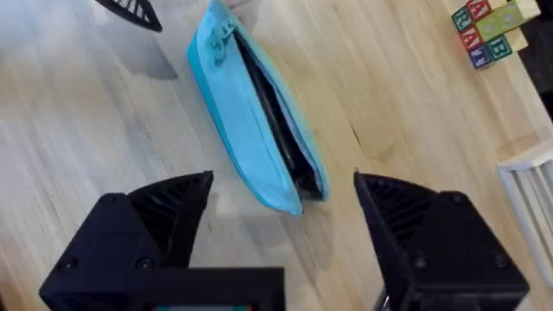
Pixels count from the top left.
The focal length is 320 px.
A string stretched from the spot at (x=61, y=59) to the bag seen at (x=250, y=121) would measure 8.7 inches.
Straight-line distance, the spot at (x=320, y=34) to the spot at (x=429, y=51): 6.5 inches.
The camera sees the spot at (x=320, y=34) at a depth of 16.4 inches.
Of the bag seen at (x=250, y=121) and the spot at (x=377, y=82), the one in front from the camera's view is the bag seen at (x=250, y=121).
The spot at (x=166, y=64) appears at a camera distance of 14.3 inches.
The estimated depth of the spot at (x=357, y=268) from the camera is 15.1 inches.
Of the spot at (x=61, y=59) and the spot at (x=429, y=51), the camera is closer to the spot at (x=61, y=59).
The range from the camera to the spot at (x=495, y=123) is 18.2 inches.
